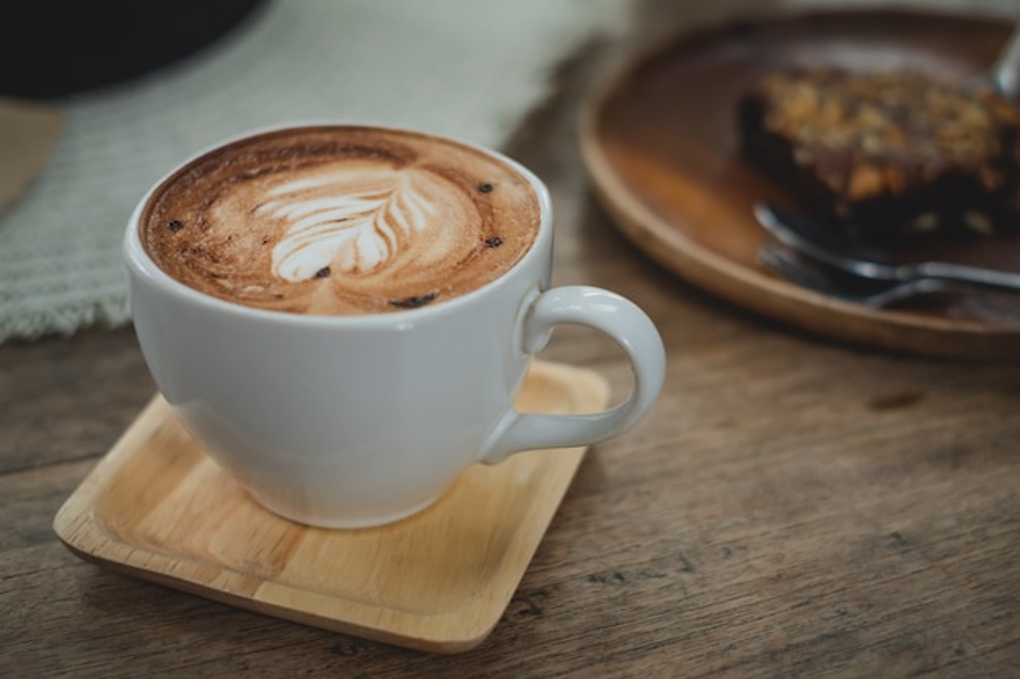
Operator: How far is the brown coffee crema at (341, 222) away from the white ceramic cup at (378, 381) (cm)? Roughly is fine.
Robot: 5 cm
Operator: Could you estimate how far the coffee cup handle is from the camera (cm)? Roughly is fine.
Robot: 34 cm
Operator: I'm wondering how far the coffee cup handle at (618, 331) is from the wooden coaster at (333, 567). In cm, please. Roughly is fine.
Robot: 8 cm
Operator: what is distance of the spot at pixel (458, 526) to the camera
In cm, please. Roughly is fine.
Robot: 37 cm
